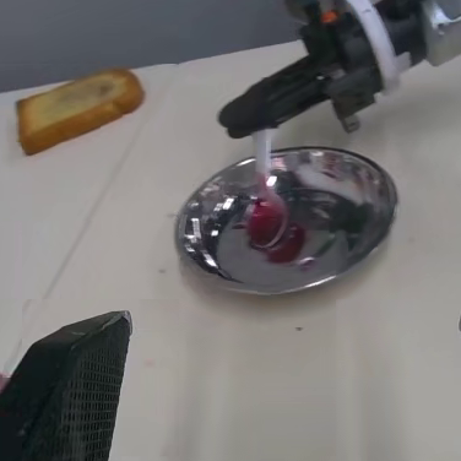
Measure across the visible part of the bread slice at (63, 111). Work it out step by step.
Actual span ≈ 14.0 cm
Edge pixels: (19, 130), (138, 82)
Span in pixels = √((138 − 19)² + (130 − 82)²) = 128 px
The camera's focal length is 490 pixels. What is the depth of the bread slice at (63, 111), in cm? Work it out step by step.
Depth = focal length × actual span / span in pixels = 490 × 14.0 / 128 = 53.6 cm
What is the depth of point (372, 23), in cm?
28.4
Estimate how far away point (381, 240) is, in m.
0.273
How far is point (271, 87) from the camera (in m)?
0.320
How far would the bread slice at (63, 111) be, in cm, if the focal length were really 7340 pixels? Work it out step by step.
Depth = focal length × actual span / span in pixels = 7340 × 14.0 / 128 = 802.8 cm
